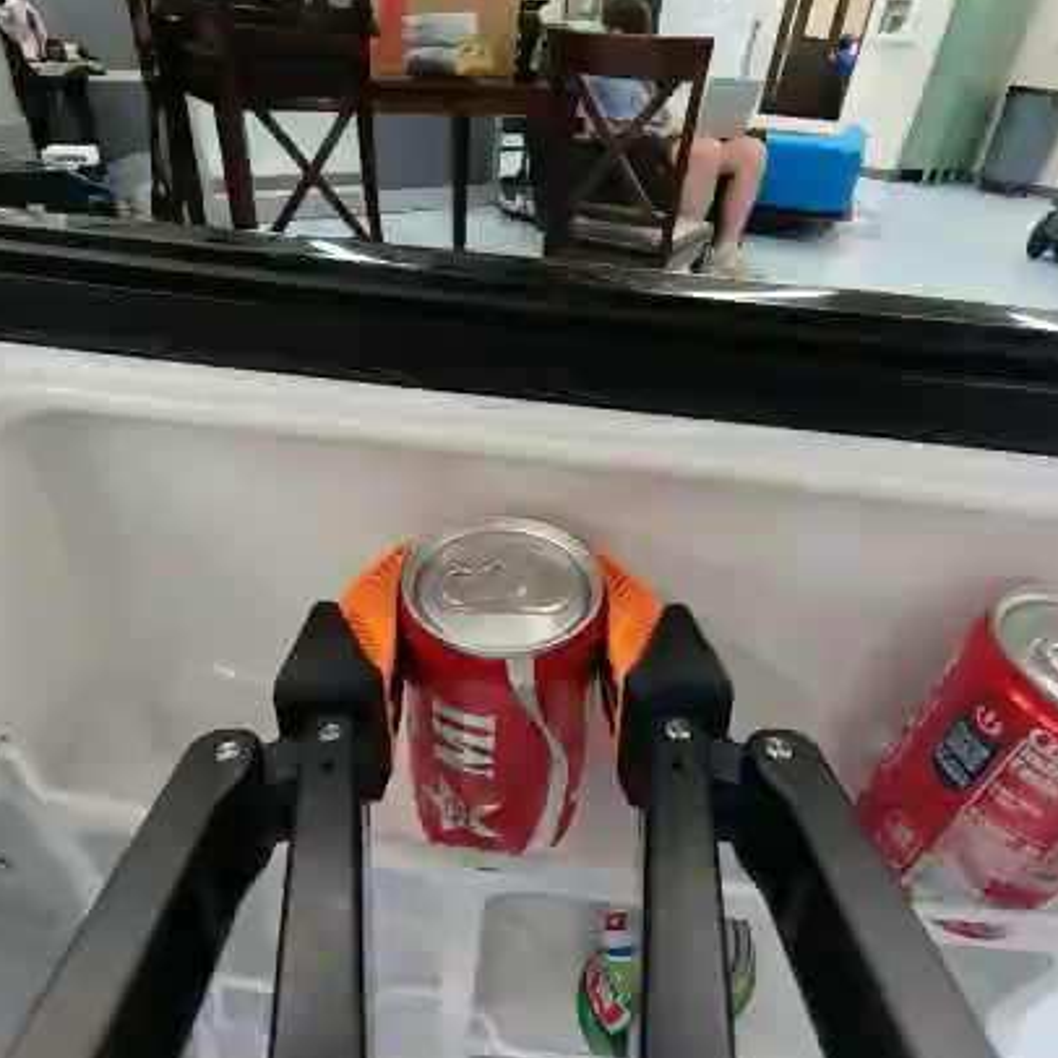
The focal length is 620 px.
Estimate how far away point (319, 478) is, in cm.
18.1
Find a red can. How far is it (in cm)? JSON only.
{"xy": [499, 595], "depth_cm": 16.7}
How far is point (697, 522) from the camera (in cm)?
17.9
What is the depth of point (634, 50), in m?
1.42
